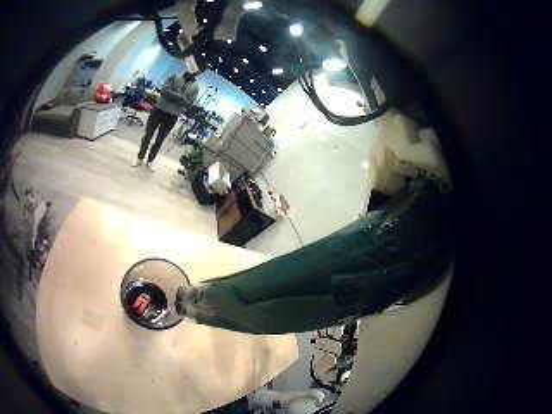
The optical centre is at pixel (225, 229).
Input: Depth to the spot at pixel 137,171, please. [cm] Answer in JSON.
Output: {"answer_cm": 151.3}
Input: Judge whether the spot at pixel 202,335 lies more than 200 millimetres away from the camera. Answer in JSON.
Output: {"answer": true}
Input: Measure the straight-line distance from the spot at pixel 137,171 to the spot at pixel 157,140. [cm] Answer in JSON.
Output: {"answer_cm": 52.3}
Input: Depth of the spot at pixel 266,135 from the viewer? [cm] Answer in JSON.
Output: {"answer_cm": 178.3}
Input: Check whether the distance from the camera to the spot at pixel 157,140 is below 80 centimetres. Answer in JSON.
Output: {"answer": false}
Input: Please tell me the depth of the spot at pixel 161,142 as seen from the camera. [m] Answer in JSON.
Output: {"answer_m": 1.454}
